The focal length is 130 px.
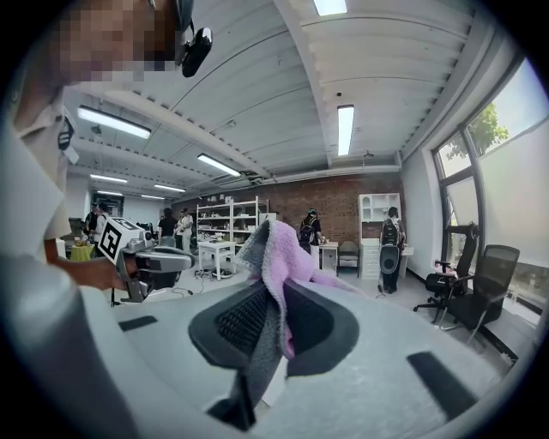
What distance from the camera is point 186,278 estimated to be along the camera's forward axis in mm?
2497

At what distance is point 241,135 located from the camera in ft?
7.437

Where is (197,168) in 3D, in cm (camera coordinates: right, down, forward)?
(-245.4, -149.7, 356.4)

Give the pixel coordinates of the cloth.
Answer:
[276,267]

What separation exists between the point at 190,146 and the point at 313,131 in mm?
2631

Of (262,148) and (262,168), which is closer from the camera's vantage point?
(262,148)

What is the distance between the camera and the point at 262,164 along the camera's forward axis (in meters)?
3.542

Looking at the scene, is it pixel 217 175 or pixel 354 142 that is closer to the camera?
pixel 354 142

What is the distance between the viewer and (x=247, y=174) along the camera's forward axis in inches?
161.90

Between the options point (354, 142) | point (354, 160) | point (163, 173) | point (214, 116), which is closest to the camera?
point (214, 116)

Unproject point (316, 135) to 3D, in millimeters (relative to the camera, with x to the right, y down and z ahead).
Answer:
(786, -1587, 2261)

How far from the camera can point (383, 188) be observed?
9.206 feet

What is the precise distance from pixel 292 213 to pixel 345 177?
73.88 inches

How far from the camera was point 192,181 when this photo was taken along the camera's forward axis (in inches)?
183.58

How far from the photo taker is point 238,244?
387.9 centimetres

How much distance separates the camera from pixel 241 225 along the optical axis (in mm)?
4345

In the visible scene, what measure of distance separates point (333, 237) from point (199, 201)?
553.4 cm

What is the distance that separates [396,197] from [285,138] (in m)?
2.962
